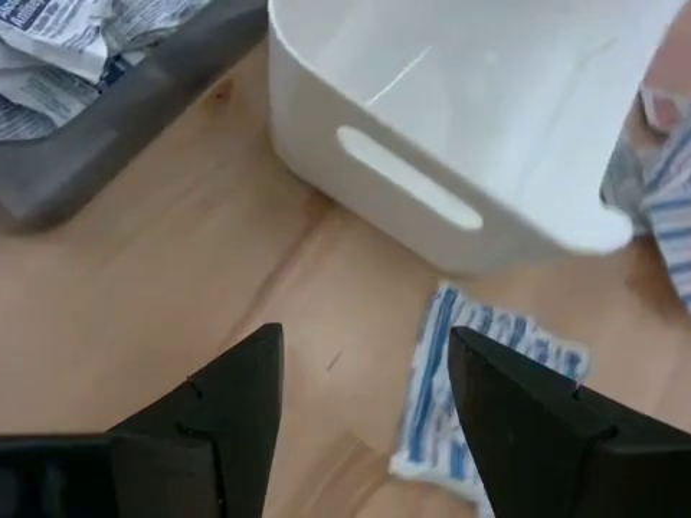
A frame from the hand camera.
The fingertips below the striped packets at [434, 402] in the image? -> No.
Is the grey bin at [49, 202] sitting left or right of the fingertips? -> Confirmed: left.
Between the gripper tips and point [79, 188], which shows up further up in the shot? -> Point [79, 188] is further up in the shot.
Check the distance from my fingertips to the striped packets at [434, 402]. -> 11 cm, roughly.
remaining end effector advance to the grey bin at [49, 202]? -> Looks like 7 cm.
